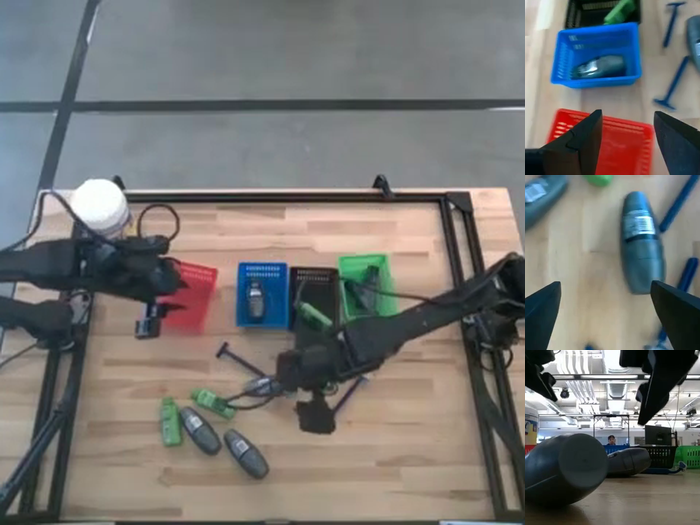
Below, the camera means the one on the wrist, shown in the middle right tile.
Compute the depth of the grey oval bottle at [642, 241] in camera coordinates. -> 15.4 cm
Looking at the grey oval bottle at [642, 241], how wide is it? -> 4.1 cm
